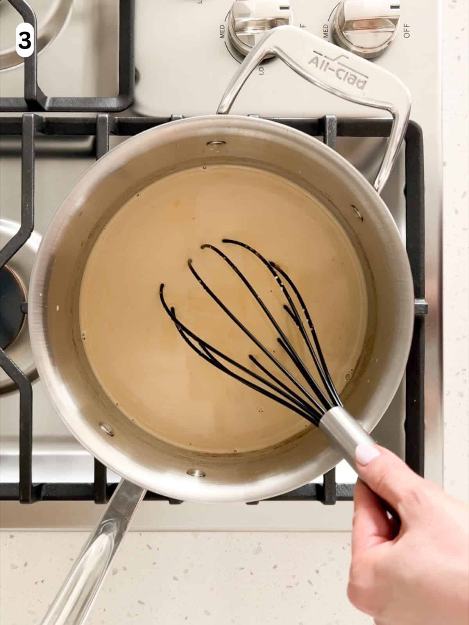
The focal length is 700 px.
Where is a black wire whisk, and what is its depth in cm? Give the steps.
Position in the image: (272, 385)
Edges: (189, 259), (396, 516)
Apparent size = sqrt((396 - 189)^2 + (516 - 259)^2) = 330 px
Real size: about 19.8 cm
Depth = focal length * real size / apparent size = 700 * 19.8 / 330 = 42.0 cm
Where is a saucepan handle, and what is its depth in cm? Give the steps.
Position in the image: (331, 80)
Edges: (256, 46), (408, 117)
Apparent size = sqrt((408 - 256)^2 + (117 - 46)^2) = 168 px
Real size: about 8.3 cm
Depth = focal length * real size / apparent size = 700 * 8.3 / 168 = 34.6 cm
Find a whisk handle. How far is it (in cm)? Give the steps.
Position in the image: (348, 440)
Edges: (330, 410), (399, 522)
Apparent size = sqrt((399 - 330)^2 + (522 - 410)^2) = 132 px
Real size: about 6.4 cm
Depth = focal length * real size / apparent size = 700 * 6.4 / 132 = 33.9 cm
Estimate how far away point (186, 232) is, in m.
0.449
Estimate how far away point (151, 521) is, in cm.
43.3
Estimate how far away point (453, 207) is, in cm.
44.7
